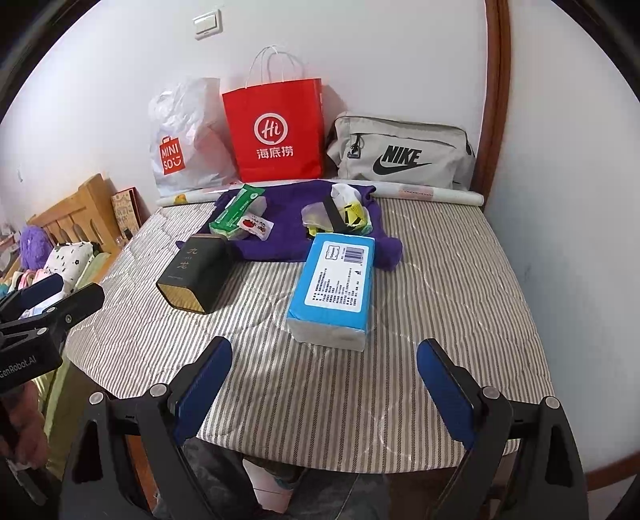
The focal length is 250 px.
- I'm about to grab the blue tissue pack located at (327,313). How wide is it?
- 90 mm
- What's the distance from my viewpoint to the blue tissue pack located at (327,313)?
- 271 mm
